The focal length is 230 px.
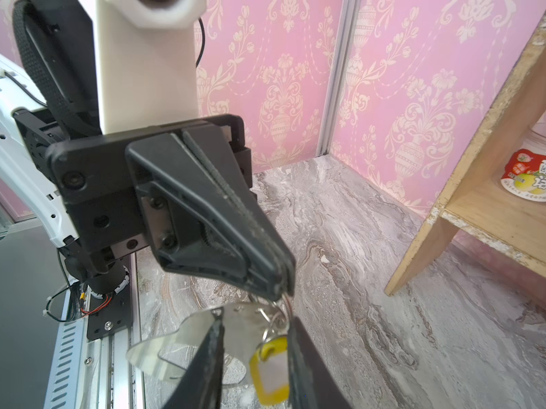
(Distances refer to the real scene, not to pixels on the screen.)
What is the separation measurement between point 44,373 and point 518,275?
0.89 m

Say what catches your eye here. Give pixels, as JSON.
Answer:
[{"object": "keyring", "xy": [170, 340]}]

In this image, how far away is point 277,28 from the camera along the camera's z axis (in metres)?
0.64

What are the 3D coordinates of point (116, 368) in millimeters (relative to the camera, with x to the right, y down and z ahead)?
(-249, 243, 350)

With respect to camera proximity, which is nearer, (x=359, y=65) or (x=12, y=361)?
(x=12, y=361)

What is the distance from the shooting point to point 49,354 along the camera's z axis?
0.35m

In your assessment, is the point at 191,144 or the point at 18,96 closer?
the point at 191,144

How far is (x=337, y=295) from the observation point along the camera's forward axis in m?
0.47

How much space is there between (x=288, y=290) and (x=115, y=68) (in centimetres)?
10.6

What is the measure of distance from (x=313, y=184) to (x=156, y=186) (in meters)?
0.69

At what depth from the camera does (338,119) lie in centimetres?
87.5

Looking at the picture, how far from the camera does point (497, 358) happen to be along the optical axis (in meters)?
0.41

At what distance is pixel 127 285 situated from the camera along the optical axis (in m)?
0.44

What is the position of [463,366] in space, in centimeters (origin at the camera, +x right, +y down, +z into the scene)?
(30.1, 24.2, 39.8)

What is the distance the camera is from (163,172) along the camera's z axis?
0.09 m

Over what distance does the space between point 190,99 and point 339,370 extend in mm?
420

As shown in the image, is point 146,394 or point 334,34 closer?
point 146,394

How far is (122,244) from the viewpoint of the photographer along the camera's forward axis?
11.9 centimetres
